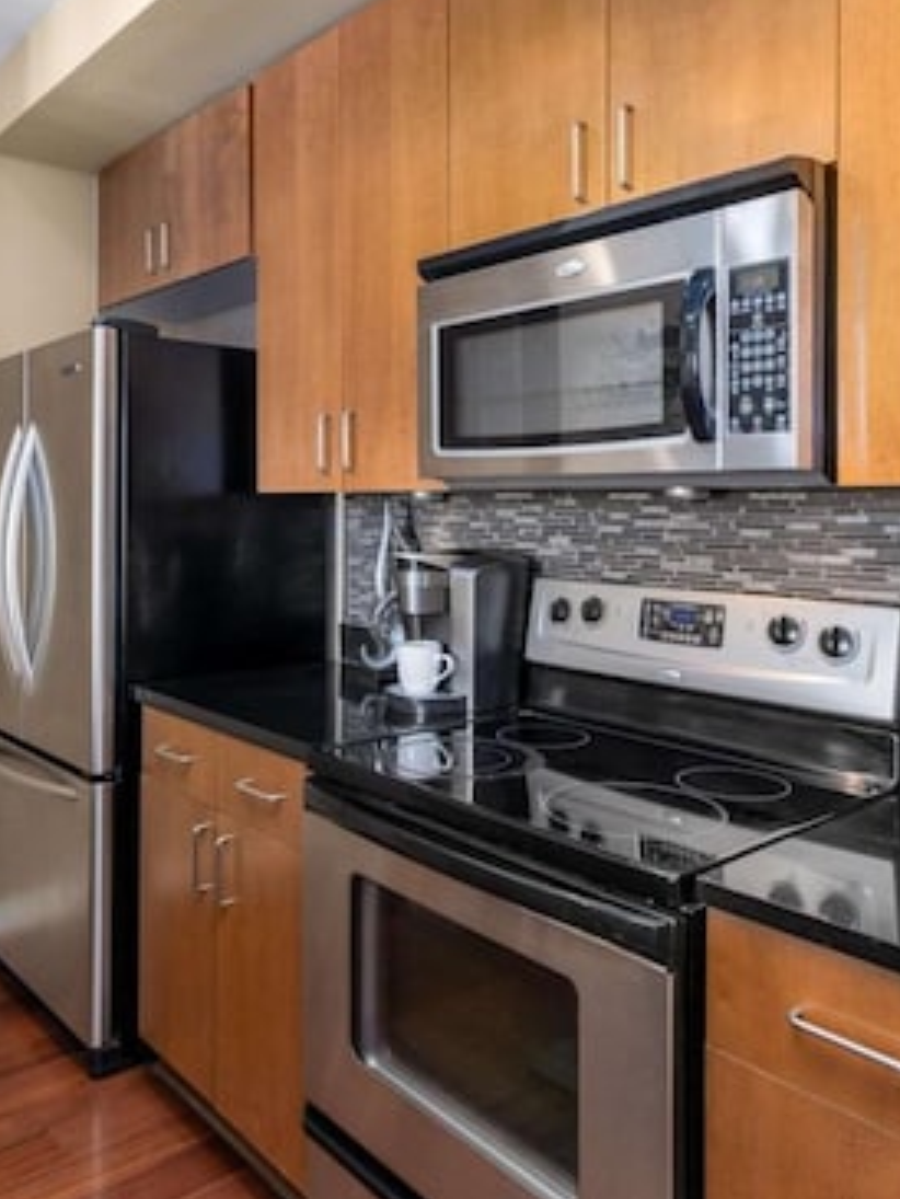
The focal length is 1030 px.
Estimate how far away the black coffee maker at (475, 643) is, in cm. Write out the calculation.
Endpoints: (476, 550), (476, 720)
Physical span ≈ 33.6 cm
Span in pixels = 720 − 550 = 170 px
Distance from the camera = focal length × physical span / span in pixels = 1030 × 33.6 / 170 = 203.6 cm
